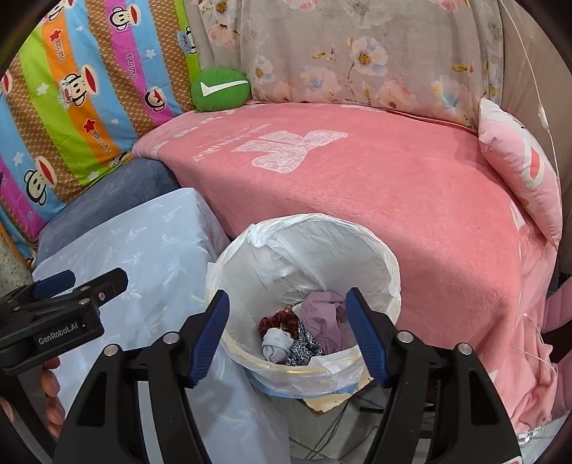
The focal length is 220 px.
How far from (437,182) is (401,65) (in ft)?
1.881

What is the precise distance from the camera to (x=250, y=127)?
0.692 metres

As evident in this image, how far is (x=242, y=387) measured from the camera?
0.196 m

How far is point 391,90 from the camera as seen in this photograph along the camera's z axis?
0.648 metres

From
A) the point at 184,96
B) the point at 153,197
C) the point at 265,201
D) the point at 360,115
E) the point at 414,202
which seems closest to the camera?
the point at 414,202

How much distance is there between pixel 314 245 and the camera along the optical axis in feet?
1.262

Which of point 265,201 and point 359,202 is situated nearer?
point 359,202

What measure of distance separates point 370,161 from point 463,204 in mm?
212

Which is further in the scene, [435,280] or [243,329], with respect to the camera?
[243,329]

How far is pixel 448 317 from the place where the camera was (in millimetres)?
268

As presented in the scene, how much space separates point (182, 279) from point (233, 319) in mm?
98

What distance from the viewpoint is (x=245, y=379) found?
0.210 m

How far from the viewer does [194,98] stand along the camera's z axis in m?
1.027

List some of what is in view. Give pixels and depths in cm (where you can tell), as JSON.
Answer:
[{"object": "dark red scrap", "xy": [277, 319], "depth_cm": 43.8}, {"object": "floral cover", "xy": [357, 57], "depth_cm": 61.5}, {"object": "pale grey wad", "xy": [275, 344], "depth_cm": 36.3}, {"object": "striped monkey-print quilt", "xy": [71, 100]}, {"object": "pink blanket", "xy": [375, 185], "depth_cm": 36.1}, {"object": "green round cushion", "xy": [220, 89], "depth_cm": 99.7}]

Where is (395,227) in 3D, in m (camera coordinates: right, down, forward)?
(0.153, -0.017, 0.289)

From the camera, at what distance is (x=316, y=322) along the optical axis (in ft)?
1.209

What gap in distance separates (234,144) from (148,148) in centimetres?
56.3

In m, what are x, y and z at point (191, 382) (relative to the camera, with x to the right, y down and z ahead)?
(-0.033, 0.049, 0.060)
